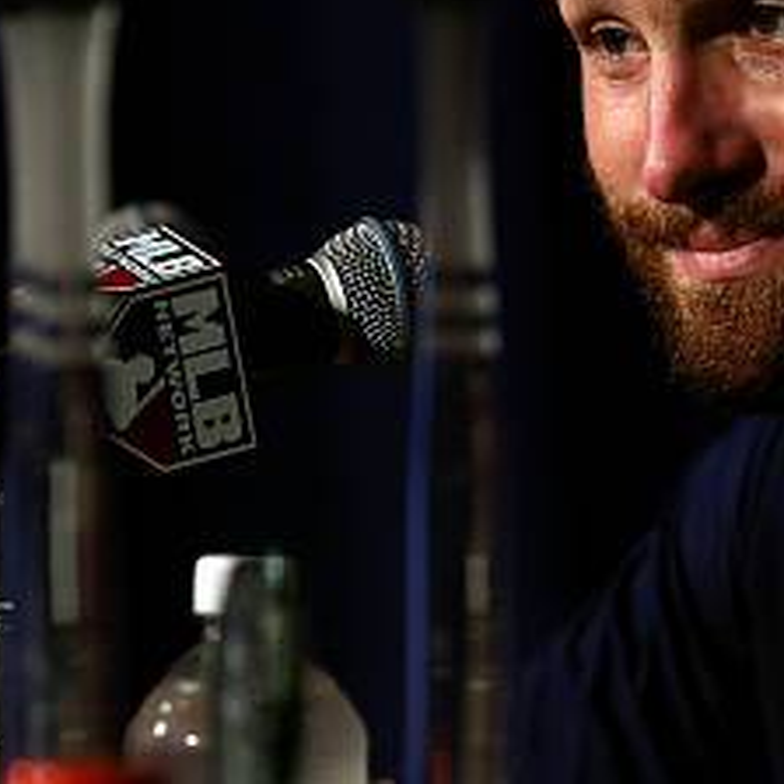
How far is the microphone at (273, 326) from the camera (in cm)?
355.4
